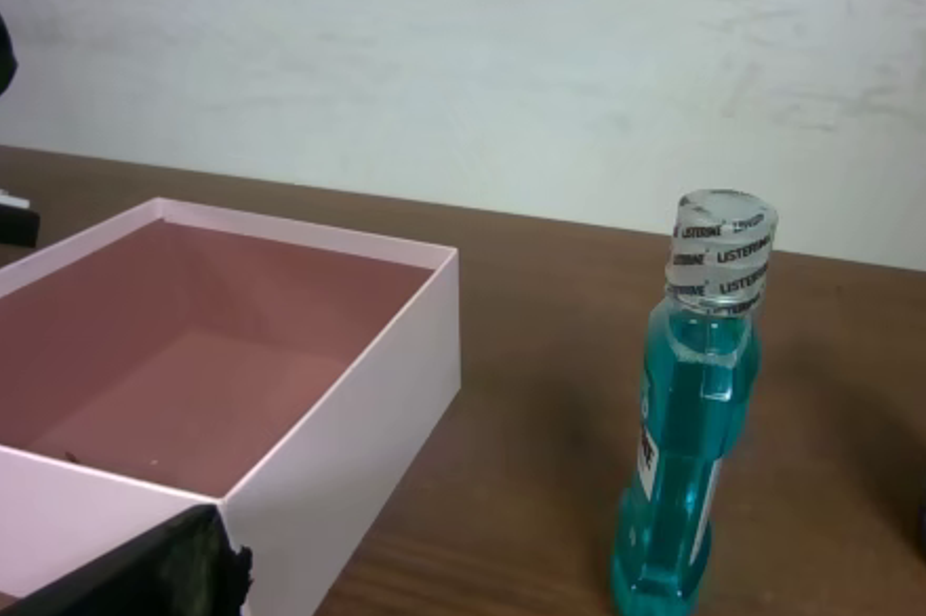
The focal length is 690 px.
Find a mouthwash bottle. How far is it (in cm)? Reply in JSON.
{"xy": [701, 356], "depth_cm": 21.2}
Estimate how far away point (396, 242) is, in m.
0.372
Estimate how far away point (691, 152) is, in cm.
59.0
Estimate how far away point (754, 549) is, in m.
0.318
